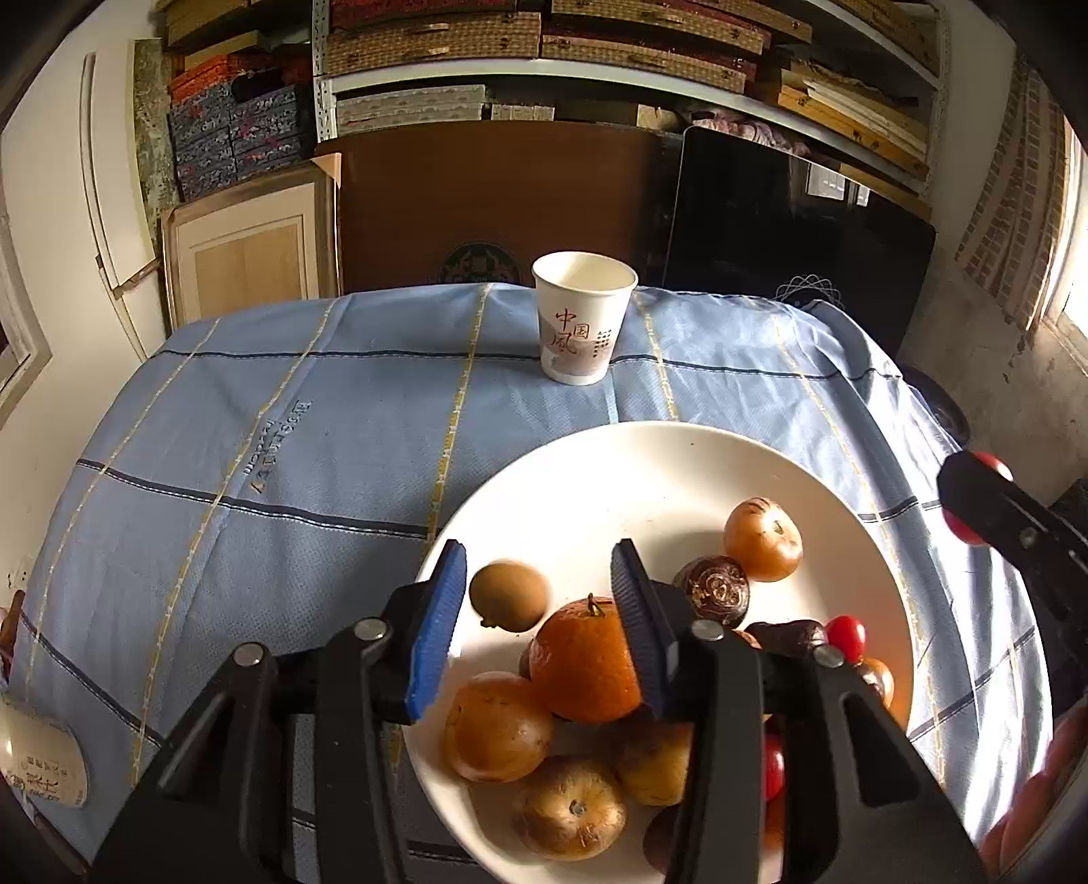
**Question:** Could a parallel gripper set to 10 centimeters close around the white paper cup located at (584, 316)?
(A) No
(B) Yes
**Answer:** B

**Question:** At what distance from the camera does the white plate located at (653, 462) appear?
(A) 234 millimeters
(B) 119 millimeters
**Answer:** A

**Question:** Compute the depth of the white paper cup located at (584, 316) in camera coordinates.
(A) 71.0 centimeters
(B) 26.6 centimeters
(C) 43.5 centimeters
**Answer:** B

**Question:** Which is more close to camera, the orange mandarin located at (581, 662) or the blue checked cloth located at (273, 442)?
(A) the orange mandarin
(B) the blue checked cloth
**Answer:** A

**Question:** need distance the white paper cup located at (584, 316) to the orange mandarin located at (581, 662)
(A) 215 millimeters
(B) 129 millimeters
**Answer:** A

